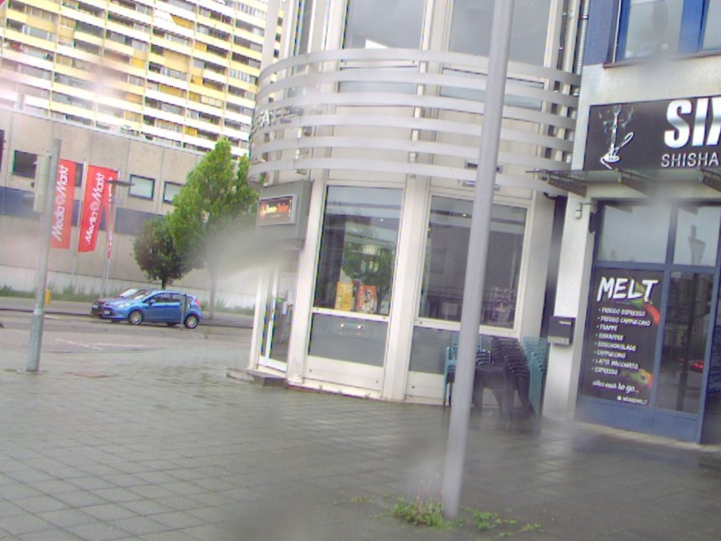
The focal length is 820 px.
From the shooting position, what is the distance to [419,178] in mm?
12538

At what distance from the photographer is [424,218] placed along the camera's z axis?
12524 millimetres

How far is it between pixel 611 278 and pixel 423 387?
3.25 metres

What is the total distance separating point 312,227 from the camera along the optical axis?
13460 millimetres

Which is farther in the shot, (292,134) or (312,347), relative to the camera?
(292,134)

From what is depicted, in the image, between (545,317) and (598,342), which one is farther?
(545,317)

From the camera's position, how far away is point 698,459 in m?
9.07

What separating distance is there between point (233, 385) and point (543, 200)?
5.58 m

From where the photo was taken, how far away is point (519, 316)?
491 inches

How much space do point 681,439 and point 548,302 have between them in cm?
318

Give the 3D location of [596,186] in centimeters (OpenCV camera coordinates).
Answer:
(333, -114, 1141)

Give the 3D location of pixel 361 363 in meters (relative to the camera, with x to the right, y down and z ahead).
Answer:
(0.04, 1.40, 12.80)

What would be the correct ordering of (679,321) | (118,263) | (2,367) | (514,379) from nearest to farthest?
(679,321), (514,379), (2,367), (118,263)

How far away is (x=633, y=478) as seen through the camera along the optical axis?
748 cm

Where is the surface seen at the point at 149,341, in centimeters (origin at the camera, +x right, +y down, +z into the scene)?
(-607, 203, 2483)

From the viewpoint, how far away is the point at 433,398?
491 inches

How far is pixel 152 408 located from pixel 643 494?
19.5 ft

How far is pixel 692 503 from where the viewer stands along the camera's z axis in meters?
6.54

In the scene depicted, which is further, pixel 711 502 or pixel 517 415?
pixel 517 415

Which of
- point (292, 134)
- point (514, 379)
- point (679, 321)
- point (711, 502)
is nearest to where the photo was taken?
point (711, 502)

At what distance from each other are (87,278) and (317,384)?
47846 millimetres

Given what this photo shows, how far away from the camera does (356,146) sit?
494 inches

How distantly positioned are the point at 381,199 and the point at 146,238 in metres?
44.9
